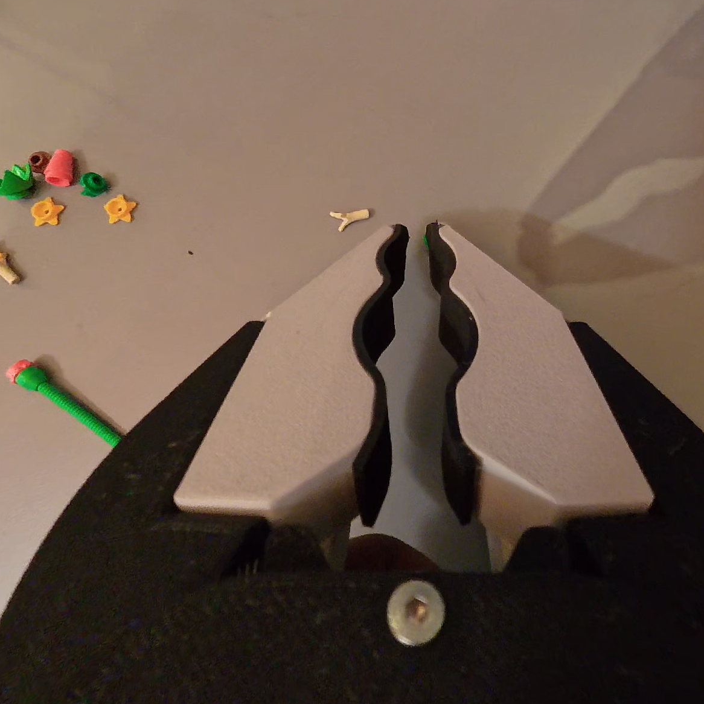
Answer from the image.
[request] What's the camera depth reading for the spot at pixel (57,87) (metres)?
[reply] 0.179
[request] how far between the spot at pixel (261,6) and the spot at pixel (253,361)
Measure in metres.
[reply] 0.155
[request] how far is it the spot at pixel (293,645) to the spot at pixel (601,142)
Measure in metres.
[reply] 0.169
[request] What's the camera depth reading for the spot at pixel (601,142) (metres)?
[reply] 0.151
